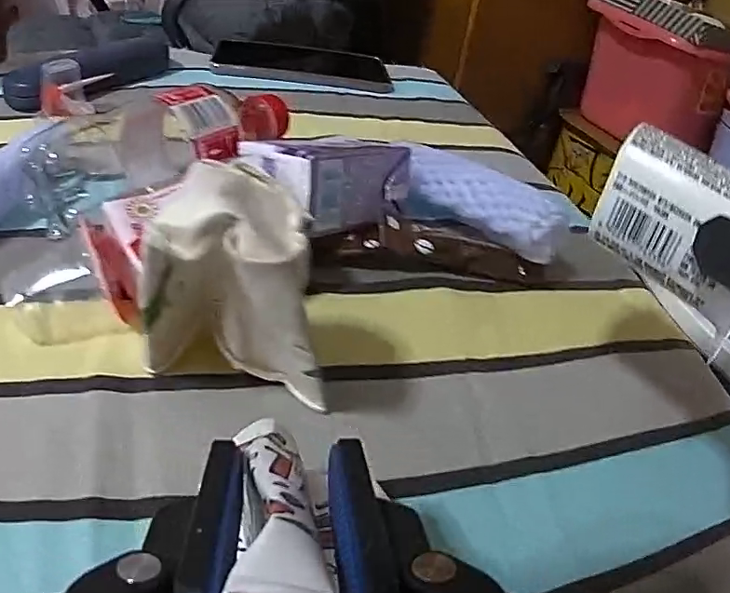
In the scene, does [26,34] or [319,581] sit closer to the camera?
[319,581]

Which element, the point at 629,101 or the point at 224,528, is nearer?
the point at 224,528

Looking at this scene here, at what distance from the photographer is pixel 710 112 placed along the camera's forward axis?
76.4cm

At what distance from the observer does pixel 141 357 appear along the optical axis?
197 millimetres

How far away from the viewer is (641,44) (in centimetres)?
71.7

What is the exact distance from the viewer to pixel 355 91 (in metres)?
0.463

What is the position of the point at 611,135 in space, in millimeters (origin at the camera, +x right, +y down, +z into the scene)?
(402, -256, 838)

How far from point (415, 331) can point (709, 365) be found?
0.178 m

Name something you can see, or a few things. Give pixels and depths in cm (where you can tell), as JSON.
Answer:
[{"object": "crumpled cream paper bag", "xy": [231, 275], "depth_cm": 14.0}, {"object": "purple carton", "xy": [347, 177], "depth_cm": 25.0}, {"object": "phone", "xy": [301, 65], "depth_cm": 47.5}, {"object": "plastic bottle", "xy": [198, 126], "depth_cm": 24.7}, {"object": "crushed patterned paper cup", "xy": [287, 591], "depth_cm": 7.4}, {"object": "dark case", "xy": [87, 70]}]

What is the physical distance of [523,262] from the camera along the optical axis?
28.0 centimetres

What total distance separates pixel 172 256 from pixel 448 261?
16.1cm

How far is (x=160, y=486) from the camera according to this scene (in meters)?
0.158

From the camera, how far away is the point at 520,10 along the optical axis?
740 millimetres

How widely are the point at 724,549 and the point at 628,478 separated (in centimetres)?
5.2

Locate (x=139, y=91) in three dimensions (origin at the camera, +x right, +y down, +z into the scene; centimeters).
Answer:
(-16.9, -15.9, 39.4)

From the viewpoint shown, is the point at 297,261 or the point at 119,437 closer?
the point at 297,261

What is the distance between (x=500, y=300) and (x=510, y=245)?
1.04 inches

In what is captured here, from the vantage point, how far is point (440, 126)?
1.418 ft
